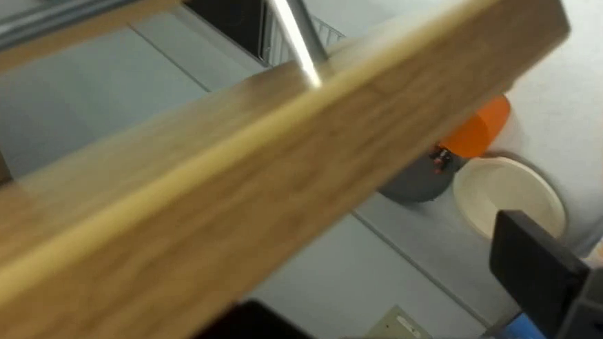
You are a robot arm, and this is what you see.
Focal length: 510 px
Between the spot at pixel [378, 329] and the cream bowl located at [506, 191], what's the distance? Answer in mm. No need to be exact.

It comes to 280 millimeters.

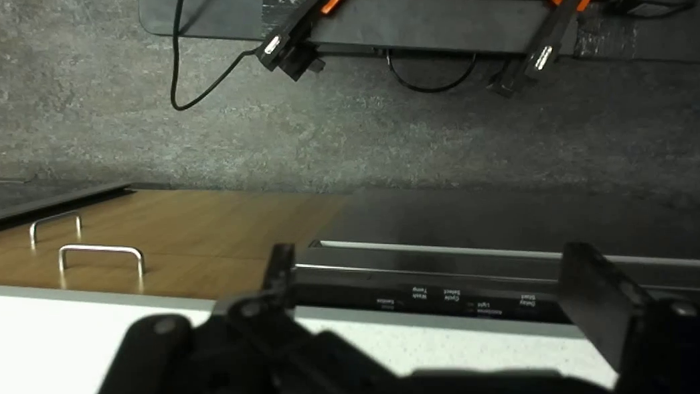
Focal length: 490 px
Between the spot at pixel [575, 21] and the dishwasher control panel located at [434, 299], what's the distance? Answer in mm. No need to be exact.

It comes to 278 millimeters.

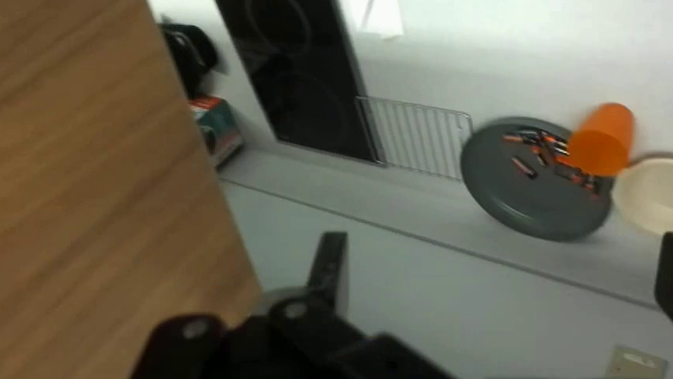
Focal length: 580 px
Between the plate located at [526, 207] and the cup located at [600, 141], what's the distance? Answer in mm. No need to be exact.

It comes to 269 millimeters.

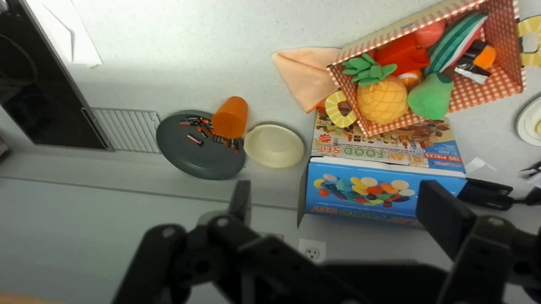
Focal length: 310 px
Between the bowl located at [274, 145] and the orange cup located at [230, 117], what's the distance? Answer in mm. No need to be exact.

It comes to 181 millimeters.

